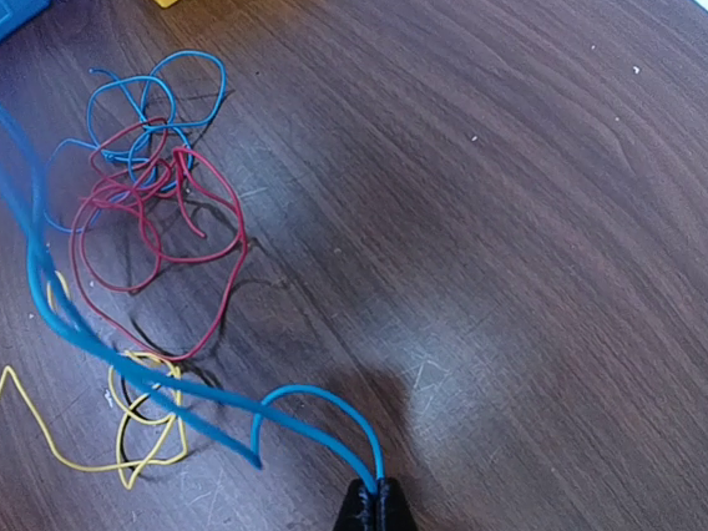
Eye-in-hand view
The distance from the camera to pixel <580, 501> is 0.144 m.
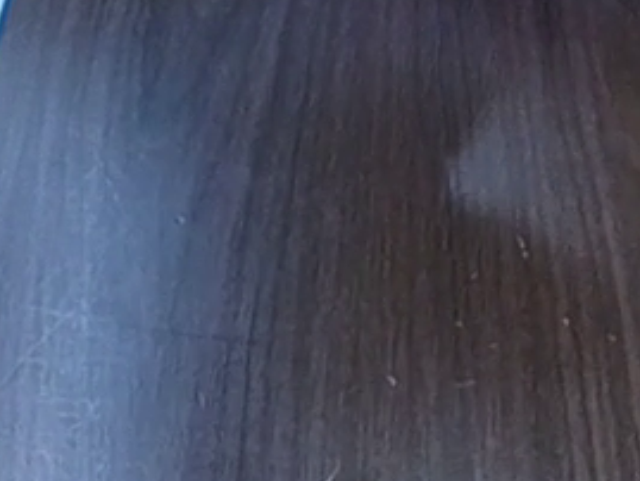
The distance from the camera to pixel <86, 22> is 0.320 m.
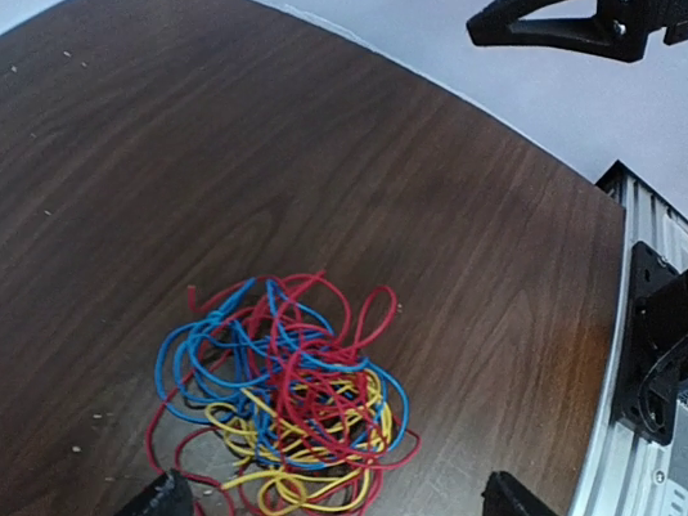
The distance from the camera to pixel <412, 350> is 0.262 m.
